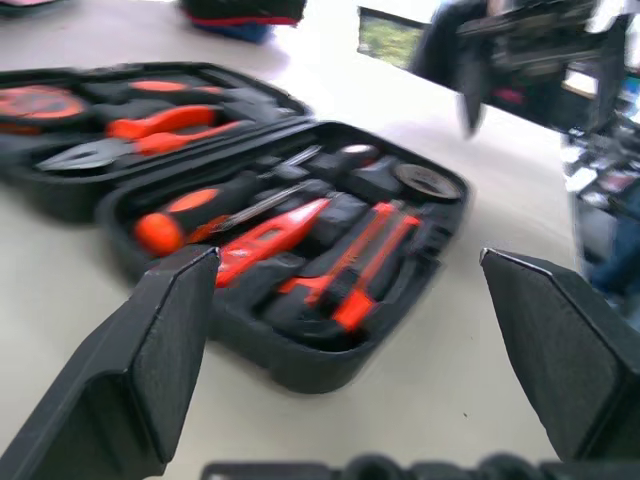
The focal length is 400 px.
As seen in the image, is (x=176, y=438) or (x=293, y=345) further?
(x=293, y=345)

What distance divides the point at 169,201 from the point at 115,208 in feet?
0.113

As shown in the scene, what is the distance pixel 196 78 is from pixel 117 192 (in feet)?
0.719

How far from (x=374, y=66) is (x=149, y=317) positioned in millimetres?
846

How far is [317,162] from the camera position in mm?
274

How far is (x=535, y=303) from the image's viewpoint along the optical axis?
7.9 centimetres

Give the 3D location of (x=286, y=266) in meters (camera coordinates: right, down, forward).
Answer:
(-0.015, 0.011, 0.180)

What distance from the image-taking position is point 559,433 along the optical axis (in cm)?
7.1

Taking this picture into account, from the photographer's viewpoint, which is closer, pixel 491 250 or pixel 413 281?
pixel 491 250

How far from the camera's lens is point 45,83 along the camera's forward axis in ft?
0.864

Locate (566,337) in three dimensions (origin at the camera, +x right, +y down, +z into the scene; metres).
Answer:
(0.044, 0.017, 0.068)

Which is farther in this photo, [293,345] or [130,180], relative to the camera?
[130,180]

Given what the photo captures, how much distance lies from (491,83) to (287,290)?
234 mm

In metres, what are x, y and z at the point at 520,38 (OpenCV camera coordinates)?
(0.135, -0.138, 0.260)

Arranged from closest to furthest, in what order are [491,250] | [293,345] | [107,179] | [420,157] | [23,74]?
[491,250] → [293,345] → [107,179] → [23,74] → [420,157]

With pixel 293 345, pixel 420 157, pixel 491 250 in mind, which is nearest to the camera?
pixel 491 250

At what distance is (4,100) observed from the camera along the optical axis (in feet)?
0.727

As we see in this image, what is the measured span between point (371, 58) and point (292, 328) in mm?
859

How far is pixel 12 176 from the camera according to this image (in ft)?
0.588

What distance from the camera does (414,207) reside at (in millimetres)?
273

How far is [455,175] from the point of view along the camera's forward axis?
316 mm

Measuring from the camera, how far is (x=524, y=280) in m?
0.084

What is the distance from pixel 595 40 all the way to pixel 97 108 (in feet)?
1.042
